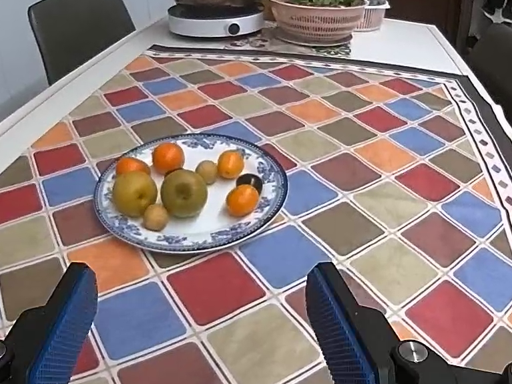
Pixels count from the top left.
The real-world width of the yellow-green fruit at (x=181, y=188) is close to five centimetres.
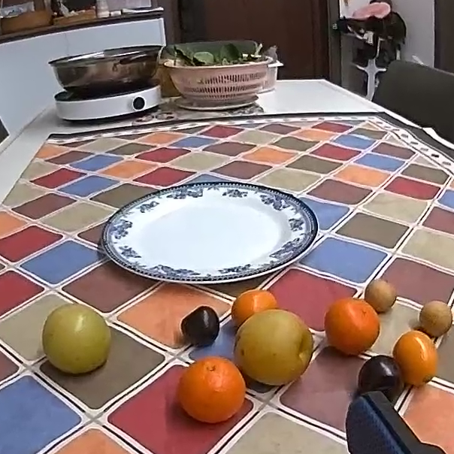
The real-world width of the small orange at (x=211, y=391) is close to four centimetres.
